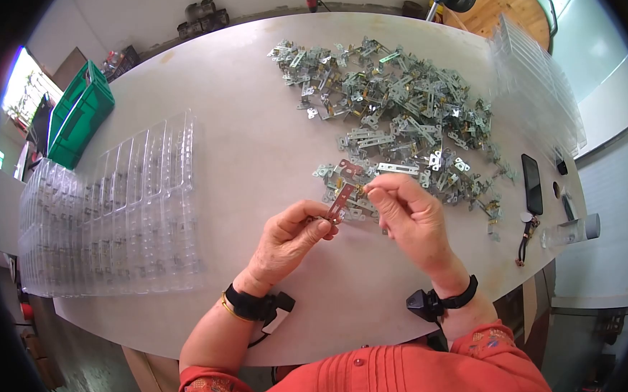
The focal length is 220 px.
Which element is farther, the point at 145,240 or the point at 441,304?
the point at 145,240

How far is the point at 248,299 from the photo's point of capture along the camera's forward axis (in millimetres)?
273

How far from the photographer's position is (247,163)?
0.402 meters

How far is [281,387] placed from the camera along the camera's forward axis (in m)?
0.196

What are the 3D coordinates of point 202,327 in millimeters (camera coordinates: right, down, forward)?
(-168, 191, 254)

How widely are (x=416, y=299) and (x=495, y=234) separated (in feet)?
0.789

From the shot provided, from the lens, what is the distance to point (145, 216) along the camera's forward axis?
1.105 ft

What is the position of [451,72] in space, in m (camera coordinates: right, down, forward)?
(0.367, -0.342, 0.447)

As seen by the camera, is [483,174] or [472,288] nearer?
[472,288]

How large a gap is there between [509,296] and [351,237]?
3.115ft

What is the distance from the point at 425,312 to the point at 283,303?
0.216 meters

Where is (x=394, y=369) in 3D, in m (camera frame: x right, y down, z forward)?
(0.092, 0.205, 0.189)

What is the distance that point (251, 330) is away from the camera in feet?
0.956

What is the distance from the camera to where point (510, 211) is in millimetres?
371

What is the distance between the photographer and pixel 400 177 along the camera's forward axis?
235 millimetres

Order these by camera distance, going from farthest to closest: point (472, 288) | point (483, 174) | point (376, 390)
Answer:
point (483, 174), point (472, 288), point (376, 390)

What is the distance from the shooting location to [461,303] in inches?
9.40

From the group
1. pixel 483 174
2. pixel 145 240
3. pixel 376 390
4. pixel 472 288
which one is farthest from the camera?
pixel 483 174

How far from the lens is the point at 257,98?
0.443 metres

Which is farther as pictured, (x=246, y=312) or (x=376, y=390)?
(x=246, y=312)

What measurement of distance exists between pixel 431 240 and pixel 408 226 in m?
0.032

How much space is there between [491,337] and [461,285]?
0.114 m

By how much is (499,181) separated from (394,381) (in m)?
0.481
